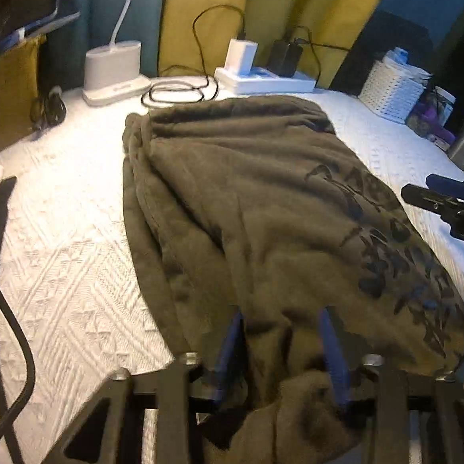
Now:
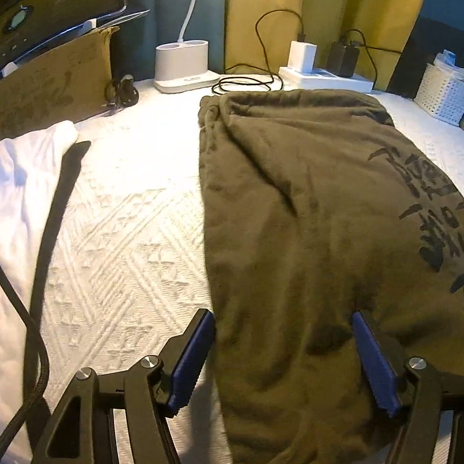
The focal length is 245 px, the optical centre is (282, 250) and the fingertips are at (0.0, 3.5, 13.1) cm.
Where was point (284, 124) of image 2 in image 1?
[212, 144]
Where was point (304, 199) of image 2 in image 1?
[237, 249]
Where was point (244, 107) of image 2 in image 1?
[168, 126]
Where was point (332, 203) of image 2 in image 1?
[266, 240]
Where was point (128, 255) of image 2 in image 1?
[66, 326]
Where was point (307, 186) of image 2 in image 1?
[238, 226]
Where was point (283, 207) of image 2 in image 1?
[215, 257]
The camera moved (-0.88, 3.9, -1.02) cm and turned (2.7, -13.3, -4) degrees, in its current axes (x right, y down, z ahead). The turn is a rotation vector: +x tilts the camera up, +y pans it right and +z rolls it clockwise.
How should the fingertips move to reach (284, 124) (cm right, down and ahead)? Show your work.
Match in image 1: (212, 144)
Lens distortion: too large to triangulate
Estimated depth ≈ 21.6 cm
Right of the camera ≈ 0.2 cm
Down from the camera ≈ -12.3 cm
From the fingertips = (right, down, depth) - fingertips = (0.2, -12.3, 21.6) - (0.0, 3.5, 13.1) = (0.2, -15.8, 8.5) cm
Between the fingers? no
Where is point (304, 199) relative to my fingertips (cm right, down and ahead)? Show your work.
Match in image 1: (237, 249)
Lens distortion: small
Without the rotation = (237, 249) rotated by (-2.7, 13.3, 4) degrees = (294, 259)
Parallax in y = 259 - 199 = 60 px
Pixels from centre = 259 - 250 = 9 px
Depth = (focal length * move down - pixels from centre * move ahead) / parallax = (245 * 3.9 - 9 * (-1.02)) / 60 = (955.5 - (-9.18)) / 60 = 964.68 / 60 = 16.1 cm
Right of the camera = (x - centre x) * depth / focal length = (304 - 282) * 16.1 / 245 = 1.4 cm
Down from the camera = (y - centre y) * depth / focal length = (199 - 250) * 16.1 / 245 = -3.4 cm
From the fingertips = (right, down, depth) - fingertips = (1.4, -3.4, 16.1) - (0.0, 3.5, 13.1) = (1.4, -6.9, 3.0) cm
Between the fingers? no
